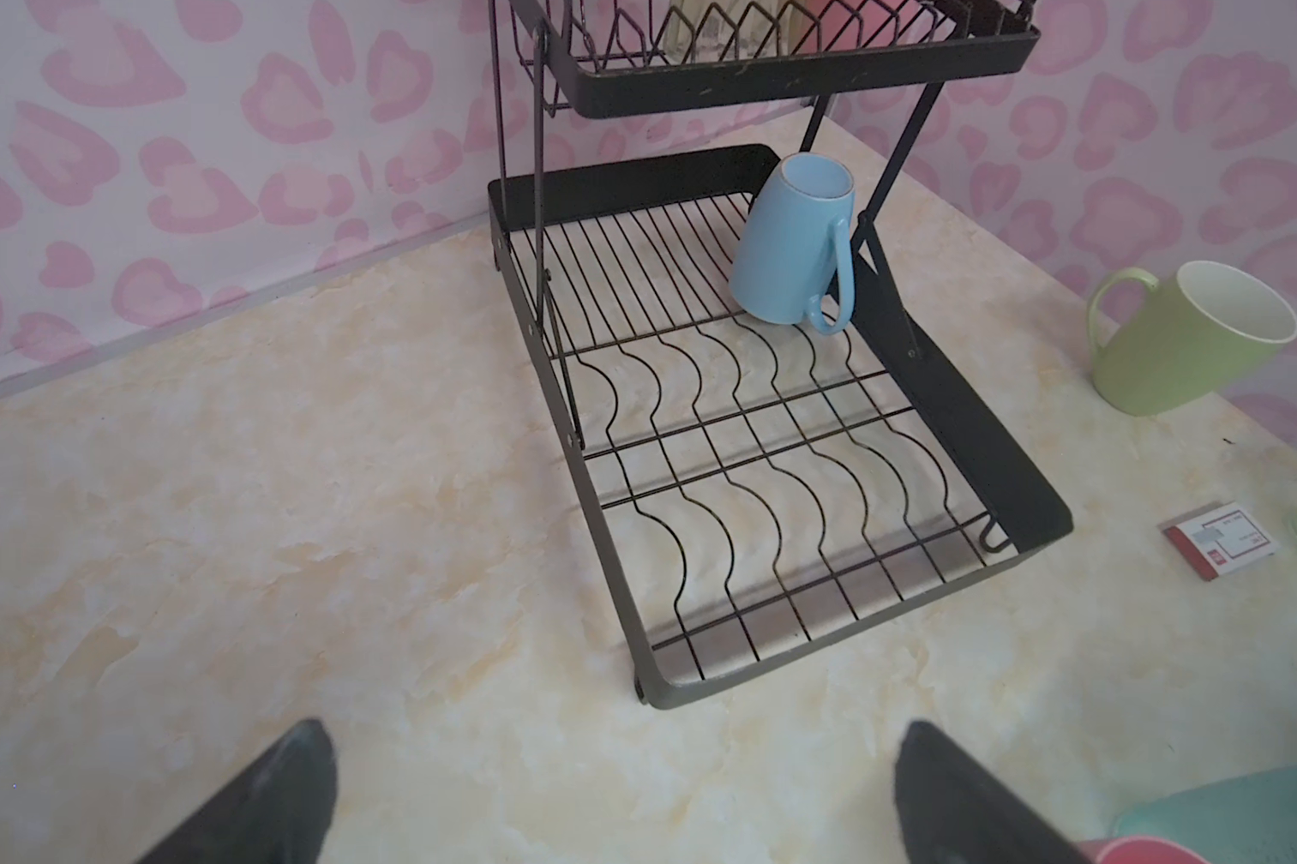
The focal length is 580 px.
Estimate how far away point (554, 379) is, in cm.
38.5
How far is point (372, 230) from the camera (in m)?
0.545
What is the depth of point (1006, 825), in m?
0.069
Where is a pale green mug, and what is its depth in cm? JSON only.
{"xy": [1209, 327], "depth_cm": 42.1}
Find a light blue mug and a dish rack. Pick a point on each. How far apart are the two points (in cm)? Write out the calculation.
Light blue mug: at (793, 252), depth ≈ 44.1 cm
Dish rack: at (804, 481), depth ≈ 41.2 cm
Offset in the image plane ≈ 16.2 cm
Depth offset = 44.1 − 41.2 = 2.9 cm
Distance = √(offset in the image plane² + depth offset²) = √(16.2² + 2.9²) = 16.5 cm
